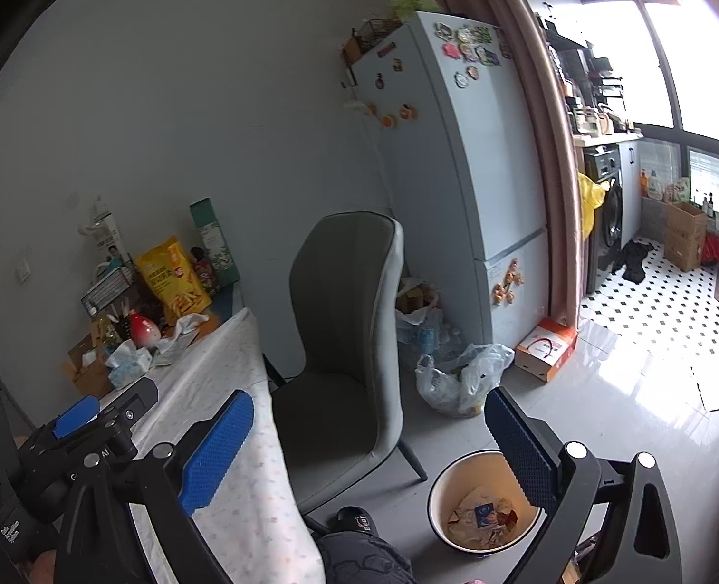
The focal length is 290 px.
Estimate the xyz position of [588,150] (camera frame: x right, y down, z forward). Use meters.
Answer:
(1.163, -0.750, 1.024)

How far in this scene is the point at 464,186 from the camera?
84.0 centimetres

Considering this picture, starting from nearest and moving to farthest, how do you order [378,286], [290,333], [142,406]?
1. [142,406]
2. [378,286]
3. [290,333]

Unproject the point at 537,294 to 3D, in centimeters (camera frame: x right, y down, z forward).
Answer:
(79.4, 0.4, 113.6)

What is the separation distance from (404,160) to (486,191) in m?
0.351

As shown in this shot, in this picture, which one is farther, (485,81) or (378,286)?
(485,81)

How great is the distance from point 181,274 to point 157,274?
0.317 ft

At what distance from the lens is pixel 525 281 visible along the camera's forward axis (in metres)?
1.061

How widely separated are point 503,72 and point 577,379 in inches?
50.00

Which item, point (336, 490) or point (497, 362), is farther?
point (497, 362)

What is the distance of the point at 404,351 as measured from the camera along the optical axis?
131.8 centimetres

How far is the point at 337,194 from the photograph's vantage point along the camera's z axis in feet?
3.966

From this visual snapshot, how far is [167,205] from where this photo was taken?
958 mm

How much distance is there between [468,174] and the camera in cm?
79.5

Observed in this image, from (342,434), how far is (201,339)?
44.5 centimetres

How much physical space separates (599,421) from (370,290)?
1050 millimetres

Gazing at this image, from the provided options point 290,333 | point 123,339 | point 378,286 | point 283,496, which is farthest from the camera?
point 290,333

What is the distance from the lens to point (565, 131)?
762 mm

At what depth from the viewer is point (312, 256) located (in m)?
0.808

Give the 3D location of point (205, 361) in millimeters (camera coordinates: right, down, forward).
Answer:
(-359, 157, 599)

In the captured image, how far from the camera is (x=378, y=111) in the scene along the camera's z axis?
3.232 feet

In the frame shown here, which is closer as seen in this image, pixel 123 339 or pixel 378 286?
pixel 378 286

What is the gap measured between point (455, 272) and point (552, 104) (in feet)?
2.608
